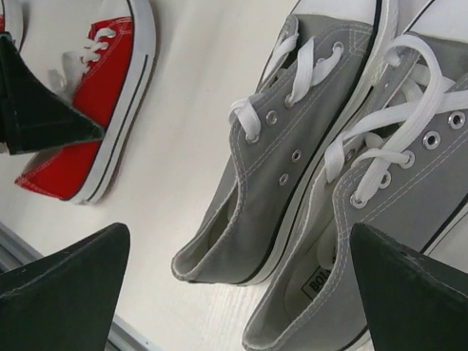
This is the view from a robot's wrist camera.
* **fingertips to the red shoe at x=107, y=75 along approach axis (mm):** 242
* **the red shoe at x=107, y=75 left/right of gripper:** left
